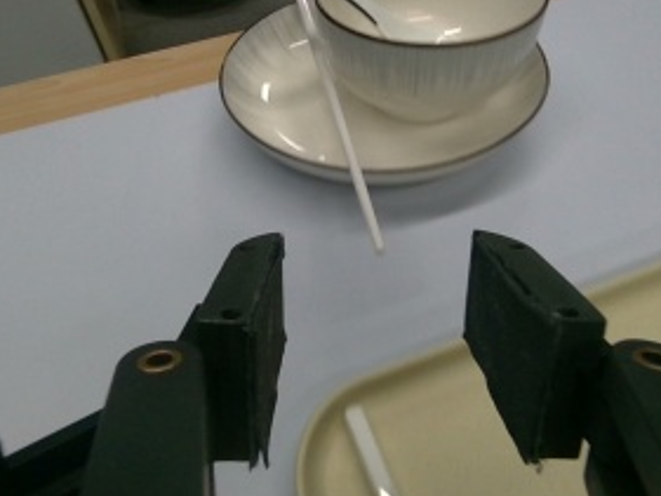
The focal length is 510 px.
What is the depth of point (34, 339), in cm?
22.2
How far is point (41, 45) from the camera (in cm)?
124.1
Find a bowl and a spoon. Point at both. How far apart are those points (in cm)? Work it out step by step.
Bowl: pixel (478, 3), depth ≈ 28.1 cm
Spoon: pixel (396, 27), depth ≈ 27.5 cm
Difference across the image ≈ 4.9 cm
Depth difference = 28.1 - 27.5 = 0.6 cm
Straight-line distance = sqrt(difference across the image^2 + depth difference^2) = sqrt(4.9^2 + 0.6^2) = 4.9 cm
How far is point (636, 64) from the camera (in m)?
0.32
